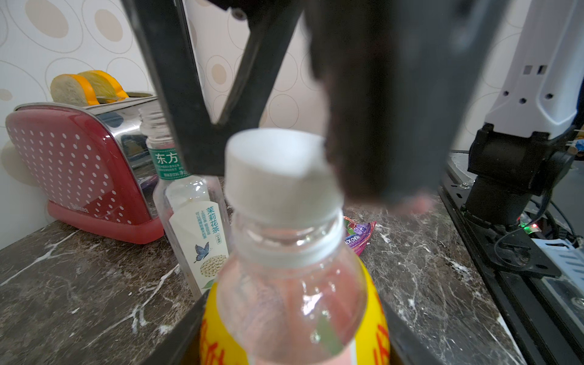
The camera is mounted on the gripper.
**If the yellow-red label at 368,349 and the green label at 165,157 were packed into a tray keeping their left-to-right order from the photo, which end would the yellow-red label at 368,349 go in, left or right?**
right

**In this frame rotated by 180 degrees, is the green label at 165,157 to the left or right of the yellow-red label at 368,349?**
right

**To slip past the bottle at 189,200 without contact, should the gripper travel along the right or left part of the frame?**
right

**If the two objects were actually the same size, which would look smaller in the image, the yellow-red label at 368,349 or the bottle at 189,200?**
the bottle

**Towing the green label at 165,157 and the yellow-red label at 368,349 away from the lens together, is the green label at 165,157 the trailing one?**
no

